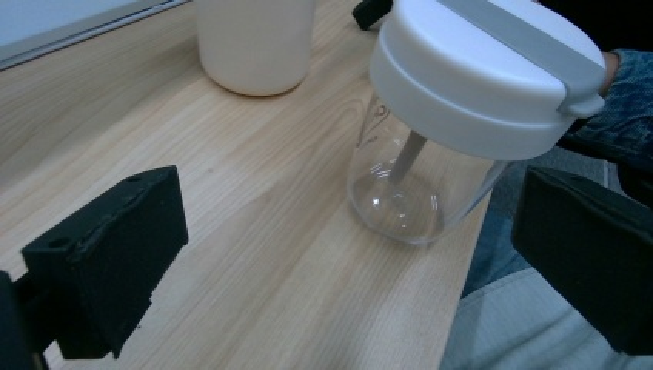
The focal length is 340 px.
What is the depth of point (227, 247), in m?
0.175
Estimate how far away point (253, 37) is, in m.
0.216
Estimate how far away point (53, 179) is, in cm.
18.2
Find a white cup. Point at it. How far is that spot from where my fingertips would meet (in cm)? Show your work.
Where the fingertips would meet: at (356, 191), depth ~ 11.2 cm
White cup: at (254, 33), depth ~ 21.4 cm
Forward = object depth - fingertip depth = 21.4 - 11.2 = 10.2 cm
Right of the fingertips ~ -5.6 cm
Down from the fingertips ~ -10.0 cm
Total distance = sqrt(forward**2 + right**2 + down**2) = sqrt(10.2**2 + (-5.6)**2 + (-10.0)**2) = 15.3 cm
